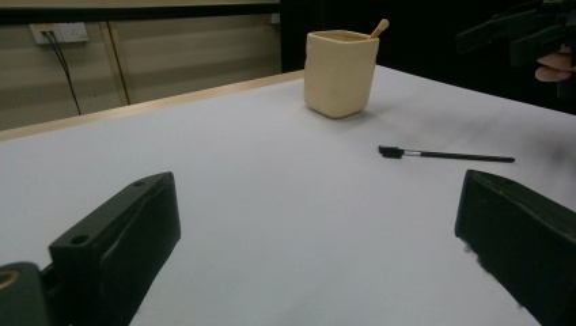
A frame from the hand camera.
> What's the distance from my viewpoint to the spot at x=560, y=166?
Around 35.1 cm.
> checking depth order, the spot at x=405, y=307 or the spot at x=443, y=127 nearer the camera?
The spot at x=405, y=307.
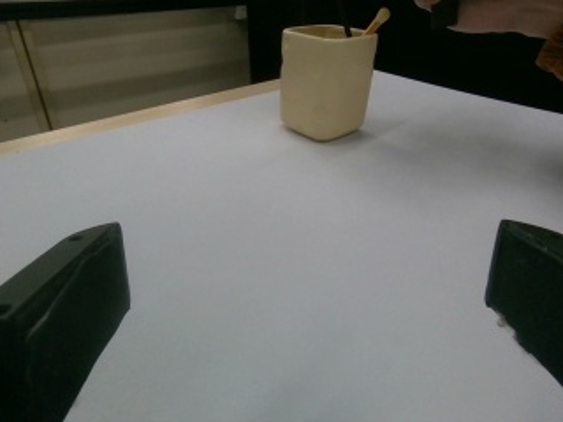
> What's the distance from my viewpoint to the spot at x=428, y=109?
Around 54.9 cm.
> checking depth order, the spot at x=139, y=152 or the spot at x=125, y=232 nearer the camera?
The spot at x=125, y=232.
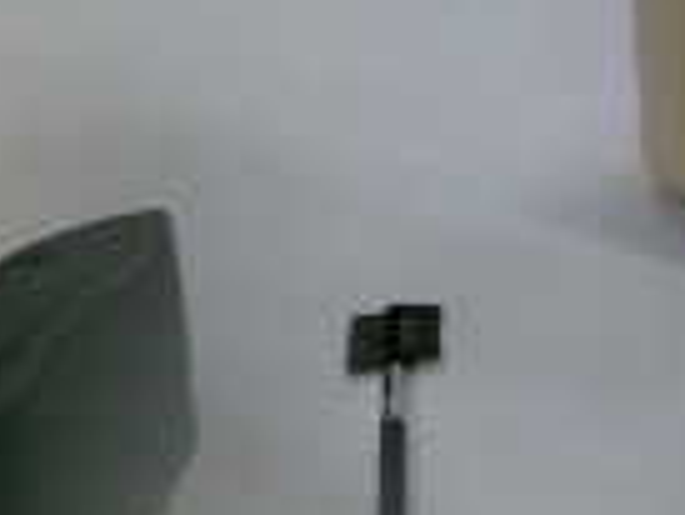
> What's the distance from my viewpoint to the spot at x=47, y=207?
Around 40.3 cm.
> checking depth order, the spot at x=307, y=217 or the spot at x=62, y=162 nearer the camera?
The spot at x=307, y=217.
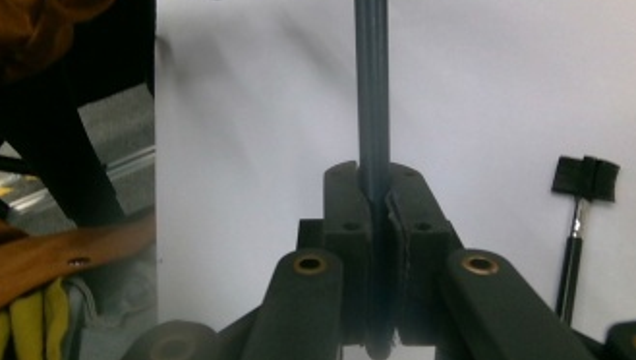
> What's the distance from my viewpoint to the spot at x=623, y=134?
Around 20.1 cm.
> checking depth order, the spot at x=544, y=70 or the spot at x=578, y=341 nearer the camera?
The spot at x=578, y=341.
